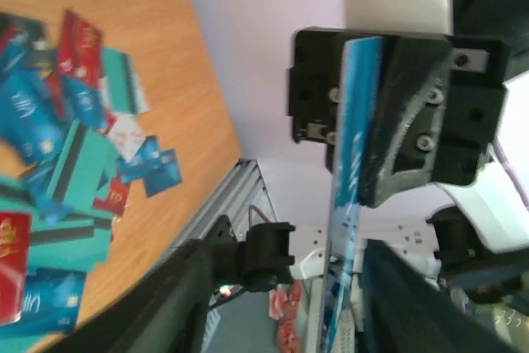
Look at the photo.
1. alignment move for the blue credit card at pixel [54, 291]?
left 8.3 inches and down 7.8 inches
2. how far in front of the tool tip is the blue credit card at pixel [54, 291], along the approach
about 5.9 inches
